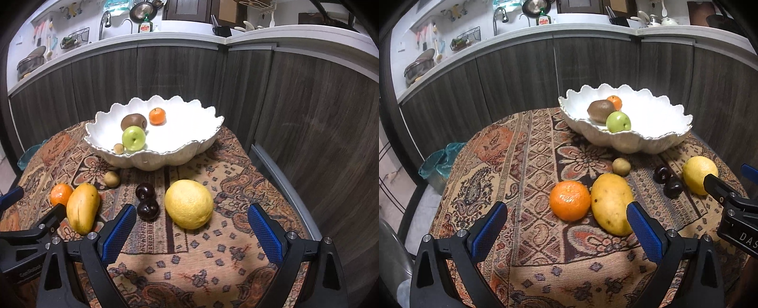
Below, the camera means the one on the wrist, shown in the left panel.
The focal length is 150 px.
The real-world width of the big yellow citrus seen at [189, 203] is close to 0.050 metres.
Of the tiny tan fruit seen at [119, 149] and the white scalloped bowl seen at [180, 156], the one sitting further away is the tiny tan fruit.
